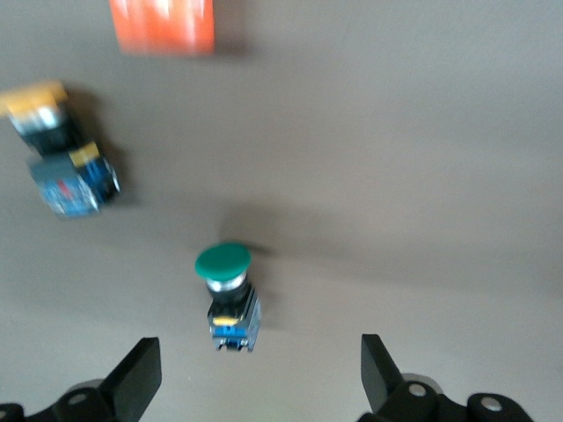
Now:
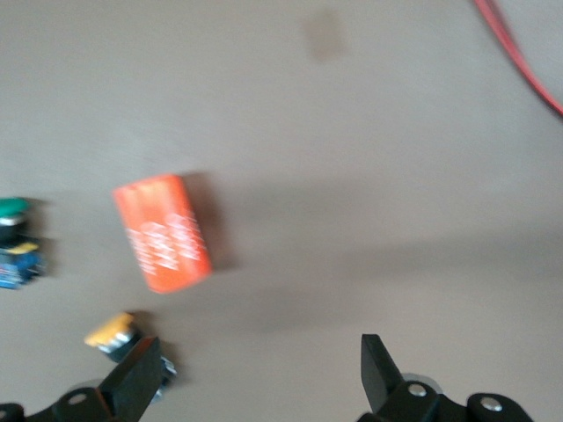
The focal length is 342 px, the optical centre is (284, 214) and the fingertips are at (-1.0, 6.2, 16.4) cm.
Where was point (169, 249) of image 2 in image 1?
out of view
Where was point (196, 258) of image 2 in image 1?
[199, 14]
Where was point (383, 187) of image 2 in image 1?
out of view
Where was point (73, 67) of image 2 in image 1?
out of view
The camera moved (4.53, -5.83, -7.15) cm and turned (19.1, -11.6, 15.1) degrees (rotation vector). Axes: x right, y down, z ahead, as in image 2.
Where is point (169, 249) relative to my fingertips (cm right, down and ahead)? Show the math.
Match in image 1: out of view, so can't triangulate
Depth by eye ≈ 24.1 cm
Right of the camera = (x - centre x) · depth / focal length = (169 - 284) · 24.1 / 342 = -8.1 cm
Down from the camera = (y - centre y) · depth / focal length = (249 - 214) · 24.1 / 342 = 2.5 cm
Offset = (right, down, depth) - fingertips = (-8.1, 2.5, 24.1) - (-1.0, 6.2, 16.4) = (-7.1, -3.7, 7.7) cm
Between the fingers? no
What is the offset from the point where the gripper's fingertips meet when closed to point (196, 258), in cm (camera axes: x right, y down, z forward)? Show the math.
Match in image 1: (199, 14)
Lens distortion: small
Corrected for the turn = (199, 14) rotated by (-19.1, 11.6, -15.1) degrees = (247, 165)
Disparity in y = 165 - 258 = -93 px
Pixels from centre = 165 - 214 = -49 px
Depth = (focal length · move down - pixels from centre · move ahead) / disparity = (342 · (-5.83) - (-49) · (-7.15)) / (-93) = (-1993.86 - 350.35) / (-93) = -2344.21 / (-93) = 25.2 cm
Right of the camera = (x - centre x) · depth / focal length = (196 - 284) · 25.2 / 342 = -6.5 cm
Down from the camera = (y - centre y) · depth / focal length = (258 - 214) · 25.2 / 342 = 3.2 cm
Offset = (right, down, depth) - fingertips = (-6.5, 3.2, 25.2) - (-1.0, 6.2, 16.4) = (-5.5, -3.0, 8.8) cm
Between the fingers? no
